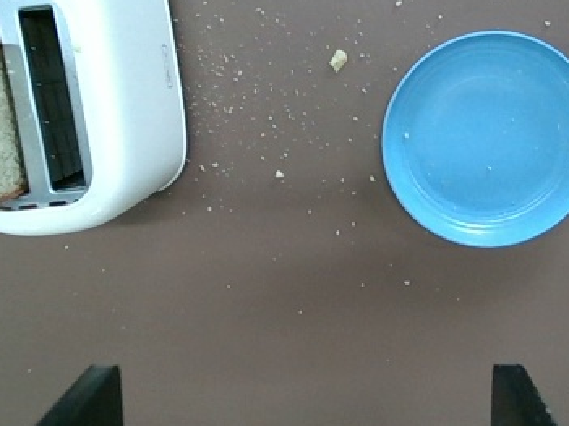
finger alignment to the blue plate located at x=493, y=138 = Right by 14.3 centimetres, up by 2.8 centimetres.
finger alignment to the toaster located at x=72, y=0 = Left by 17.6 centimetres, up by 13.4 centimetres.
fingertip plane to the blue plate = 42.1 centimetres.
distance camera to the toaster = 42.0 centimetres.
